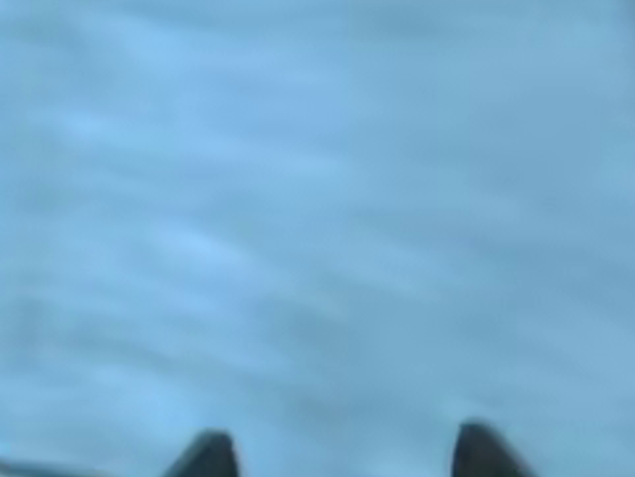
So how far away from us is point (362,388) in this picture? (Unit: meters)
0.255
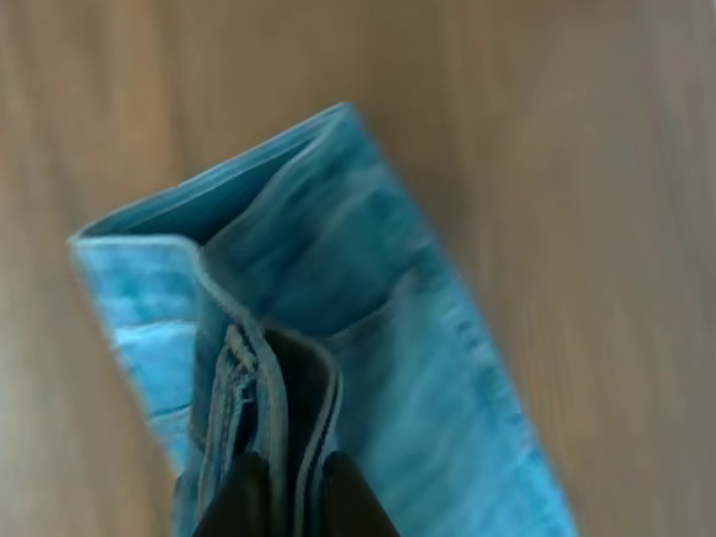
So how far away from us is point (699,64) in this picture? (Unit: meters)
0.550
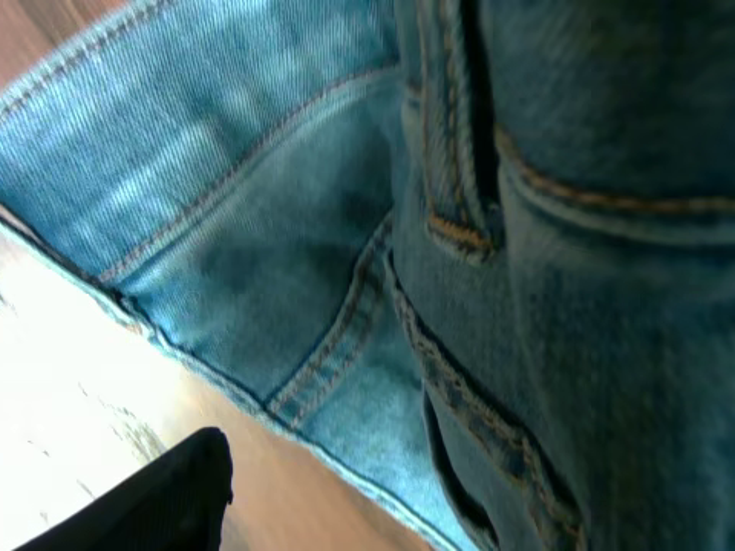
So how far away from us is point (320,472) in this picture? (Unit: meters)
0.177
